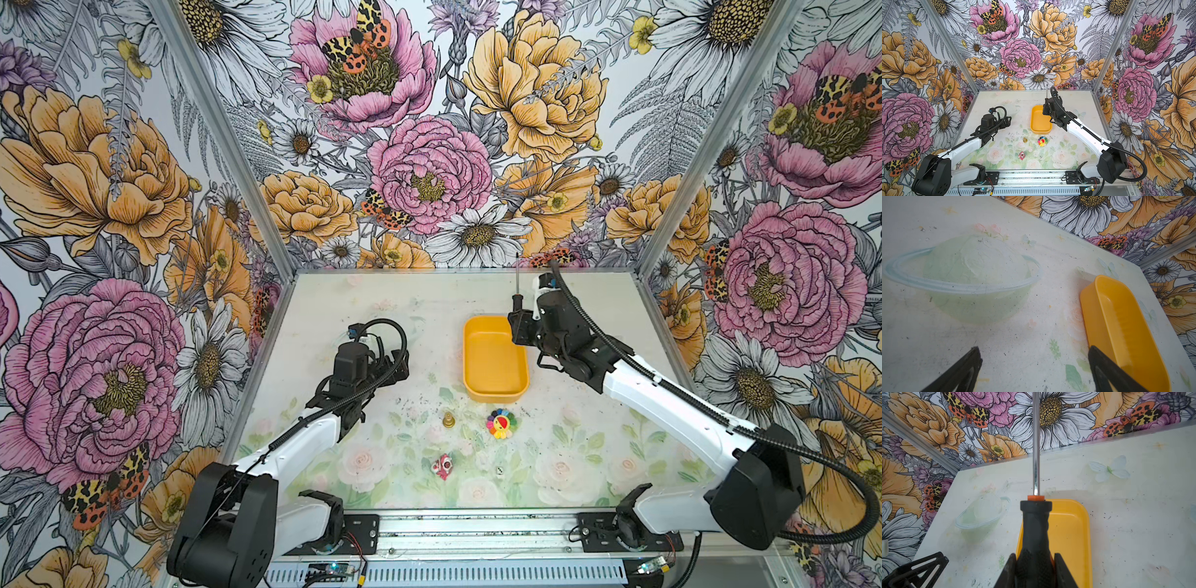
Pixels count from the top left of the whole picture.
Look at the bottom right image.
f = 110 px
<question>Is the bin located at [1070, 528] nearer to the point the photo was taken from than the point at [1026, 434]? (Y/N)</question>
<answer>Y</answer>
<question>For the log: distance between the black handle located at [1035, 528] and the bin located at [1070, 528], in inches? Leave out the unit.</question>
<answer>10.0</answer>
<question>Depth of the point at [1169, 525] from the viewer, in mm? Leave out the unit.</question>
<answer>251</answer>
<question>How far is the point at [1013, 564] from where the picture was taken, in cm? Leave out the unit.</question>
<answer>7.8</answer>
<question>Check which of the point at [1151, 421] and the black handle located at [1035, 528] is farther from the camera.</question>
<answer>point at [1151, 421]</answer>
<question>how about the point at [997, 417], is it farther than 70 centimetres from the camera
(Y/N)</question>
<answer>N</answer>
